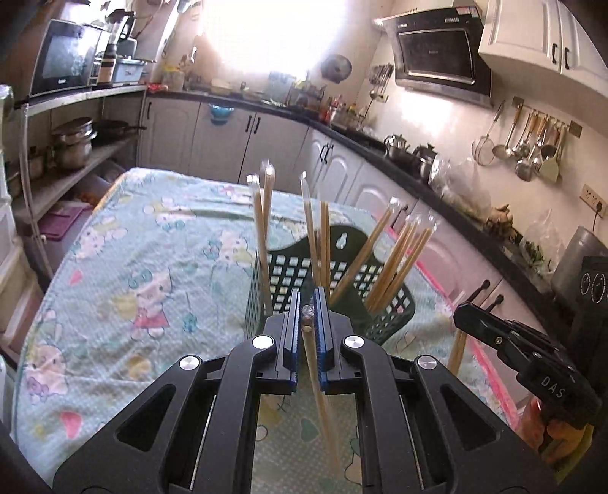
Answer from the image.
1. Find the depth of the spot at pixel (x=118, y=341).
~7.4 in
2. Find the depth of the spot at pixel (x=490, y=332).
~4.2 in
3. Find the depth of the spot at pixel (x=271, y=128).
~60.8 in
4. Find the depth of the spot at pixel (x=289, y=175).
~71.8 in
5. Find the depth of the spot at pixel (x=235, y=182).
~68.3 in
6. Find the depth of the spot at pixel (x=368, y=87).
~71.6 in
